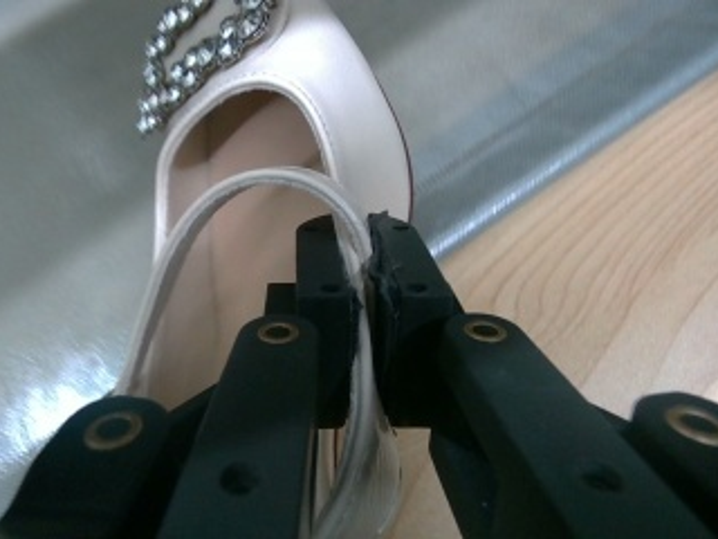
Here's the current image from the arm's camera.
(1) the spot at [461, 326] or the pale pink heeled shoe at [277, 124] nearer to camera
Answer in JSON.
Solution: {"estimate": "spot at [461, 326]"}
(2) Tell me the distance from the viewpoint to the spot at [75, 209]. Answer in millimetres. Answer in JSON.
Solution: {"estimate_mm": 193}
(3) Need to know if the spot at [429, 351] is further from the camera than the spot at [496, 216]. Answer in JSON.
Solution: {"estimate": false}
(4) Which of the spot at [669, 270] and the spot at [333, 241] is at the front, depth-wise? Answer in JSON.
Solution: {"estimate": "spot at [333, 241]"}
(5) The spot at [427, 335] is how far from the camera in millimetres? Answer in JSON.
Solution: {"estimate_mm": 85}
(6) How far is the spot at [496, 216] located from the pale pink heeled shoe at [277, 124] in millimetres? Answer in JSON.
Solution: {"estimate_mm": 88}
